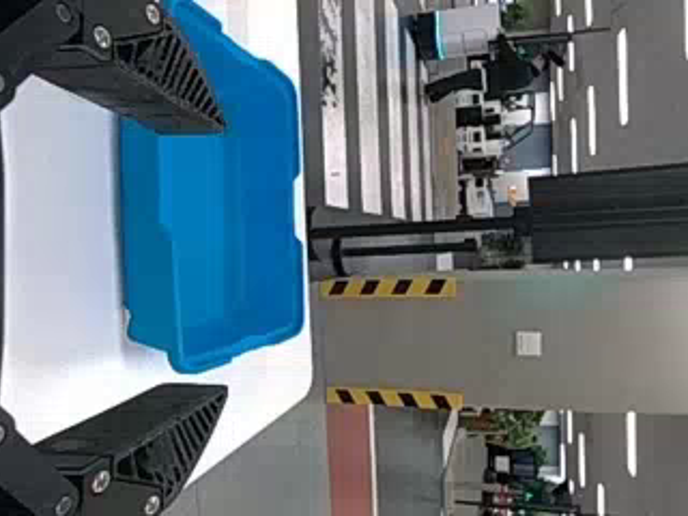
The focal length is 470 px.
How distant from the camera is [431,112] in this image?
686.3 centimetres

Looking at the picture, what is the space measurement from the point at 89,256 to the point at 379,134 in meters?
3.92

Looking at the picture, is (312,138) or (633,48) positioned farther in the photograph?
(633,48)

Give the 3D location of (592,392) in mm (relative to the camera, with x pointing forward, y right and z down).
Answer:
(2272, 1277, 693)

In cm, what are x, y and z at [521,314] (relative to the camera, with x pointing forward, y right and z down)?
(238.9, 94.2, 30.2)

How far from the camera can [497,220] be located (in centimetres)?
169.5

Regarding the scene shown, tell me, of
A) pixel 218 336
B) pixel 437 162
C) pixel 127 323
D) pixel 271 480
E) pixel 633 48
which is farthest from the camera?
pixel 437 162

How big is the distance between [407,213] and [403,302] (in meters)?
2.59

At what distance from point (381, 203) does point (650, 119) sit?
11.223ft

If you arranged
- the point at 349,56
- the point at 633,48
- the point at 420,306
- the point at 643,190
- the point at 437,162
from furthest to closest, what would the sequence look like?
the point at 437,162 → the point at 633,48 → the point at 349,56 → the point at 420,306 → the point at 643,190

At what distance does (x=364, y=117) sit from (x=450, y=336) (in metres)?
1.98

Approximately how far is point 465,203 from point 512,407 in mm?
7648

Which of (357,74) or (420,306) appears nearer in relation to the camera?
(420,306)

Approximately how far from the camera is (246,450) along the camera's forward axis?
2.06m

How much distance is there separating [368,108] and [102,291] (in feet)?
11.98

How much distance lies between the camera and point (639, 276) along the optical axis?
87.30 inches

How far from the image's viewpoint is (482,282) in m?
2.46

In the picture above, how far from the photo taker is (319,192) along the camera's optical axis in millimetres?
2821

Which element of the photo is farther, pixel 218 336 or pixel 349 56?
pixel 349 56

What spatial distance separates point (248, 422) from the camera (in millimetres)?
634

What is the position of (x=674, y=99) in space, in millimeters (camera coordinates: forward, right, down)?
(4269, 3274, -1575)

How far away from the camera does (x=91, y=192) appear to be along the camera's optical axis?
0.41 metres

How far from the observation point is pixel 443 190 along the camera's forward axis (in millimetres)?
7562
